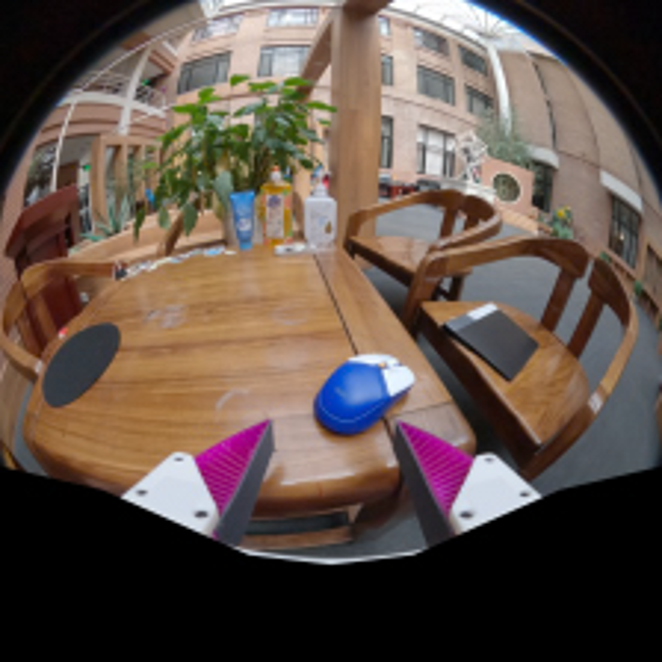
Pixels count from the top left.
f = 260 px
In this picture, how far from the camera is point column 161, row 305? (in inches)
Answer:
15.9 in.
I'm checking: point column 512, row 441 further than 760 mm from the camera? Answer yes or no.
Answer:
No.
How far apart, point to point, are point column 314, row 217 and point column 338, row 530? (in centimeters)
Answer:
79.6 cm.
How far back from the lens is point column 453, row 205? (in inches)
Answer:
48.4 in.
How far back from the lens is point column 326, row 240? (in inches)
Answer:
26.6 in.
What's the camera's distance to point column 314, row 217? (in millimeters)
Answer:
636 mm.
